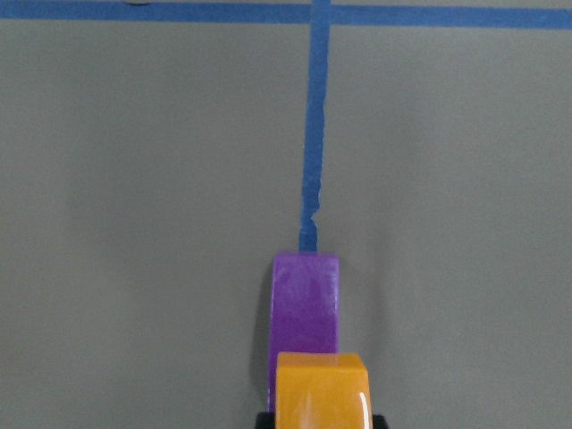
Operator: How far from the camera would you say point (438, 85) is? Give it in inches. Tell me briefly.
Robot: 8.2 in.
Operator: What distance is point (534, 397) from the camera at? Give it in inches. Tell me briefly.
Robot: 8.3 in, roughly.
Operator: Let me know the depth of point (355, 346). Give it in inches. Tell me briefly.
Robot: The camera is 8.5 in from point (355, 346).
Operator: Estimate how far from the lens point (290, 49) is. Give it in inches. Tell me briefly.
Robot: I'd estimate 8.4 in.
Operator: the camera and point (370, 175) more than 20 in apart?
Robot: no
